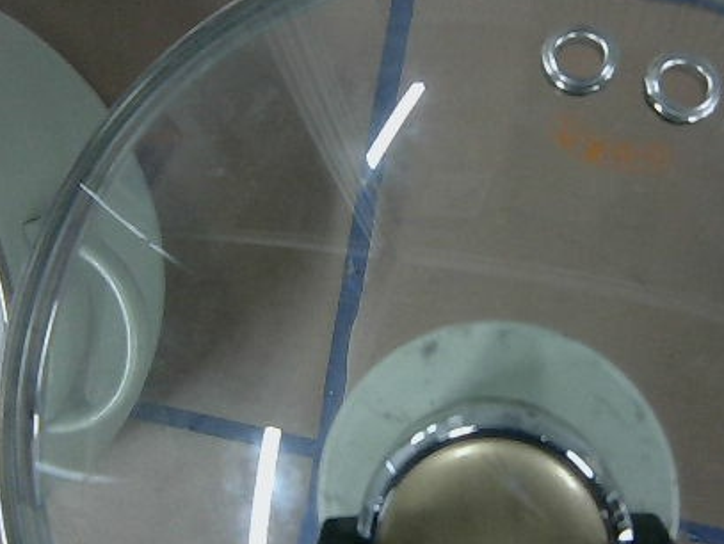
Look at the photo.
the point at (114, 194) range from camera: 21.1 centimetres
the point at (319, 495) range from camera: 17.6 centimetres
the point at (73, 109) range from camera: 33.6 centimetres
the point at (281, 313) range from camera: 37.9 centimetres
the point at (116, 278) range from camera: 22.3 centimetres
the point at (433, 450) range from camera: 13.9 centimetres
